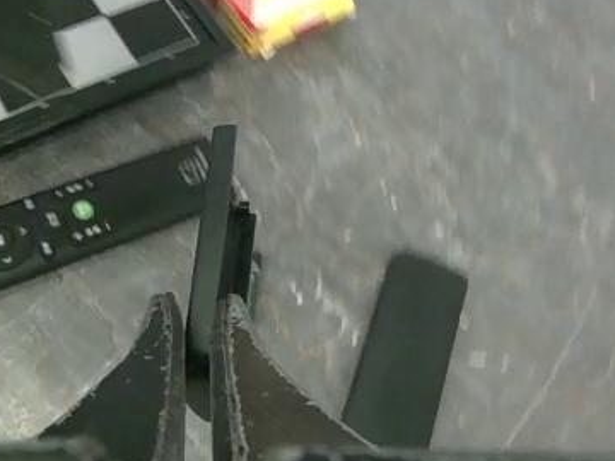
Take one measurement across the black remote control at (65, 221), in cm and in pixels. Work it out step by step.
Physical span ≈ 3.6 cm
Opposite edges: (54, 188), (78, 258)
Span in pixels = sqrt((78 - 54)^2 + (258 - 188)^2) = 74 px
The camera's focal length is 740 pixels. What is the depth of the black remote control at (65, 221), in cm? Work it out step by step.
Depth = focal length * physical span / span in pixels = 740 * 3.6 / 74 = 36.0 cm
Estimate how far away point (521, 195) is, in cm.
38.8
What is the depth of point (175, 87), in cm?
39.7
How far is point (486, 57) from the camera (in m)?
0.43
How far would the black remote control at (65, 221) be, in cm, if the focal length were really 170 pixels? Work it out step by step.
Depth = focal length * physical span / span in pixels = 170 * 3.6 / 74 = 8.3 cm
